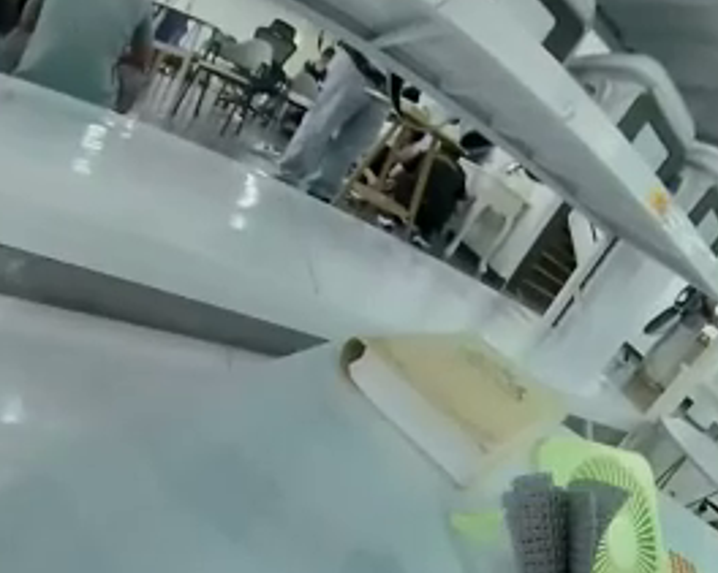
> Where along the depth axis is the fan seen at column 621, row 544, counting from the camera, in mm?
about 173 millimeters
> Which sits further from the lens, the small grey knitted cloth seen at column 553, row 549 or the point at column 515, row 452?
the point at column 515, row 452
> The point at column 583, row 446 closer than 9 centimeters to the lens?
no
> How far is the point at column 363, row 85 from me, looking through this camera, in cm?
about 237.5 centimeters
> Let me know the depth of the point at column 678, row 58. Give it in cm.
about 84.7 centimeters
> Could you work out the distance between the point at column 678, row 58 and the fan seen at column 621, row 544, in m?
about 1.209 meters
